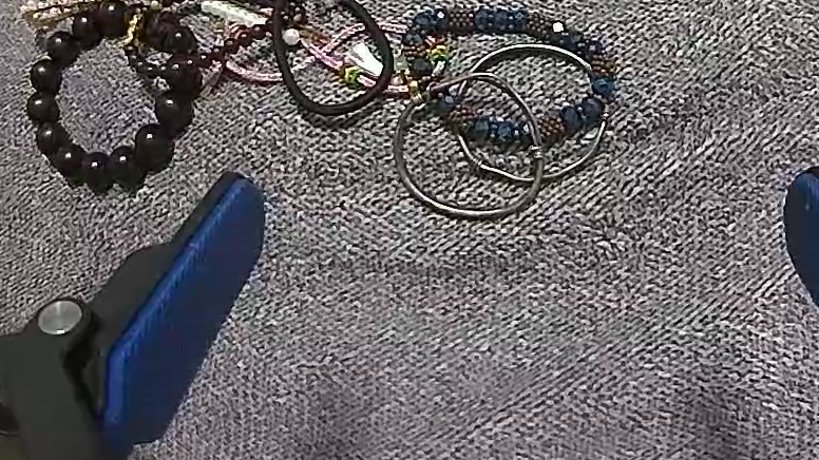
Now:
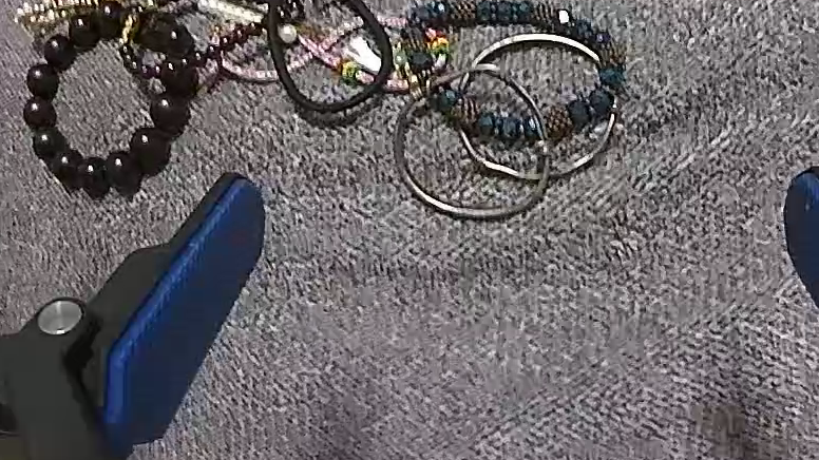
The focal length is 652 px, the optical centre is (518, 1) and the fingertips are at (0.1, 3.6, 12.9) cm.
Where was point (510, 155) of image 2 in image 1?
[505, 158]
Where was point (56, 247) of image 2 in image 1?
[57, 241]
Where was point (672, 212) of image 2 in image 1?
[658, 216]
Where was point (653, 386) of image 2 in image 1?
[638, 380]
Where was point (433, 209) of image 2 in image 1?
[430, 208]
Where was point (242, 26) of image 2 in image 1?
[245, 28]
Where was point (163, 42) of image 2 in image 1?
[167, 42]
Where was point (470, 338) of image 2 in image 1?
[463, 332]
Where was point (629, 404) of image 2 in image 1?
[615, 397]
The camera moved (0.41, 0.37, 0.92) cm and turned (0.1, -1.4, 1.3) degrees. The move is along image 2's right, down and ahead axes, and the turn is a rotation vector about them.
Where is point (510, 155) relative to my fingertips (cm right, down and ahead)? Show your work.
In image 1: (505, 158)
Lens distortion: too large to triangulate
Depth by eye ≈ 19.3 cm
Right of the camera = (x - centre x) × depth / focal length = (510 - 518) × 19.3 / 652 = -0.2 cm
Down from the camera = (y - centre y) × depth / focal length = (155 - 1) × 19.3 / 652 = 4.6 cm
From the fingertips = (right, down, depth) - fingertips = (-0.2, 4.6, 19.3) - (0.1, 3.6, 12.9) = (-0.3, 1.0, 6.4) cm
Would closing now pinch that exact spot? no
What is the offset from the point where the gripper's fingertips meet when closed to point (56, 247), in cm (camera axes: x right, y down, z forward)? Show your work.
In image 1: (57, 241)
Lens distortion: too large to triangulate
Depth by eye ≈ 19.0 cm
Right of the camera ≈ -17.7 cm
Down from the camera ≈ 9.4 cm
From the fingertips = (right, down, depth) - fingertips = (-17.7, 9.4, 19.0) - (0.1, 3.6, 12.9) = (-17.8, 5.8, 6.1) cm
Would closing now pinch that exact spot? no
